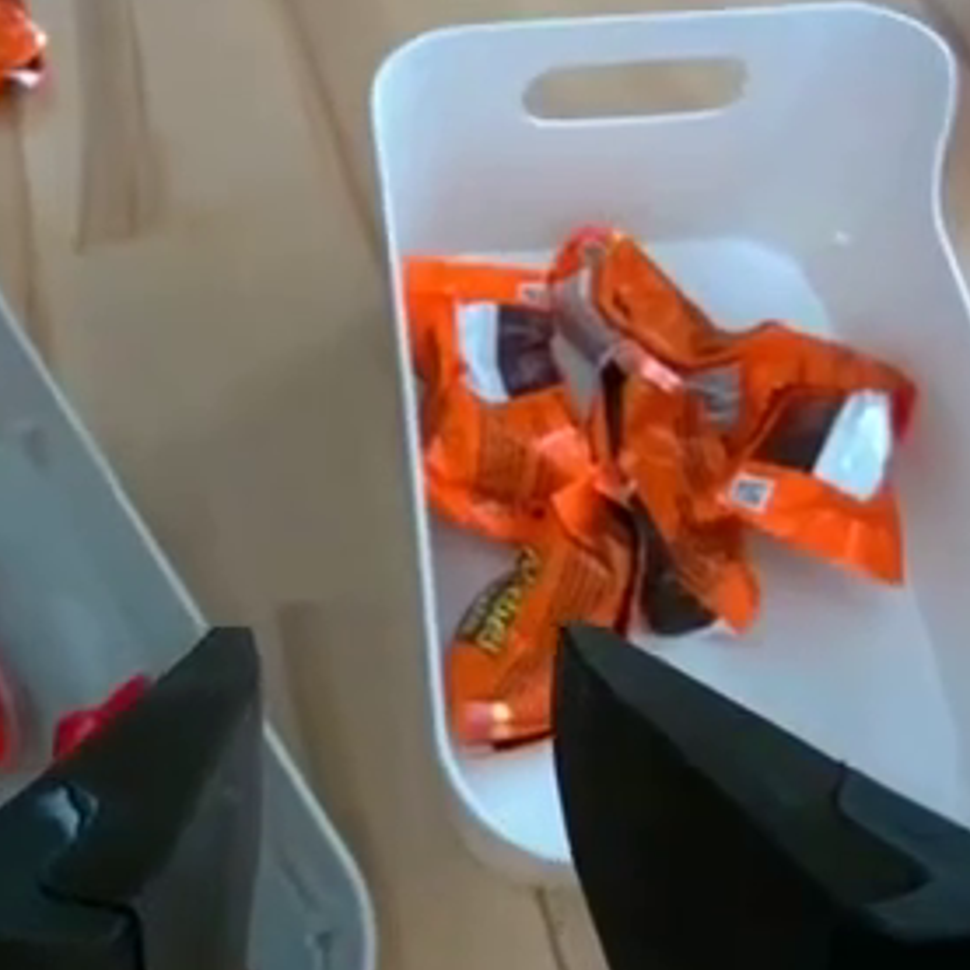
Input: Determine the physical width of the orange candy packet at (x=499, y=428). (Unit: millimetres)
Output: Somewhere near 37 millimeters.
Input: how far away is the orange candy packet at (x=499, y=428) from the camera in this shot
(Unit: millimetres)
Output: About 279 millimeters from the camera.
